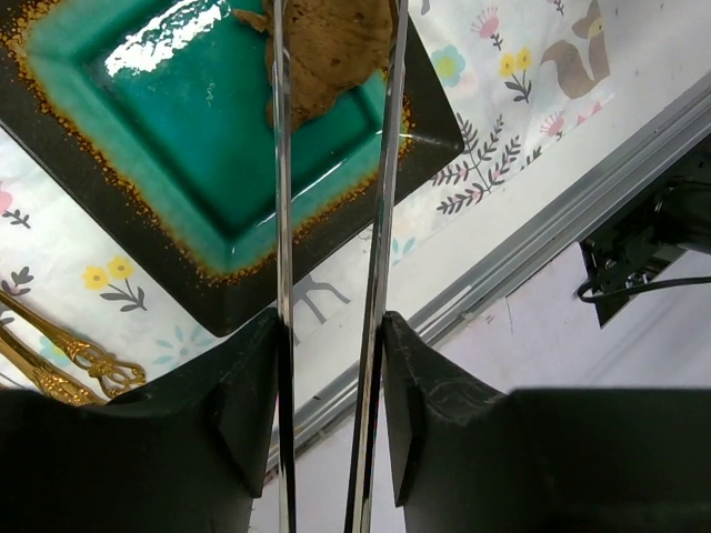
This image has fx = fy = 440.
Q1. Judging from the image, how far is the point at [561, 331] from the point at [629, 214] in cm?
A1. 12.8

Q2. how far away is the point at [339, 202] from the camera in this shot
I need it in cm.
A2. 28.0

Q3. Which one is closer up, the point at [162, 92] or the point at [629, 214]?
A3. point at [162, 92]

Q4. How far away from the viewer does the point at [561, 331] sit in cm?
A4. 43.5

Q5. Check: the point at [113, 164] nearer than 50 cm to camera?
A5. Yes.

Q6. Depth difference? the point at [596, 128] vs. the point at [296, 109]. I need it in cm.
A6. 13.9

